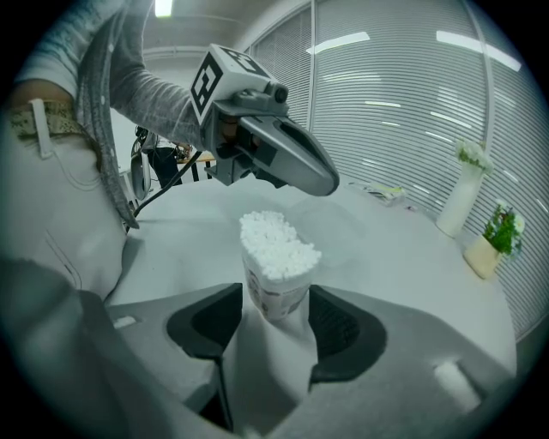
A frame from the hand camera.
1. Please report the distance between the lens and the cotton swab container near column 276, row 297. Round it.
Its depth is about 8 centimetres.
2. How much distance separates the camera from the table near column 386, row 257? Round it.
17 centimetres or so.
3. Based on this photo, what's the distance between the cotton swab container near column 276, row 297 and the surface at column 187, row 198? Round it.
Around 40 centimetres, point to point.
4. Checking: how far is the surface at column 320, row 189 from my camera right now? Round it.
The depth is 11 centimetres.
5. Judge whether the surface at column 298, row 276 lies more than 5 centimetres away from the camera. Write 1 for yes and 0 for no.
1
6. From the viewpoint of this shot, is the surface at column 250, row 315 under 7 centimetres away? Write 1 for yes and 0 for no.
0
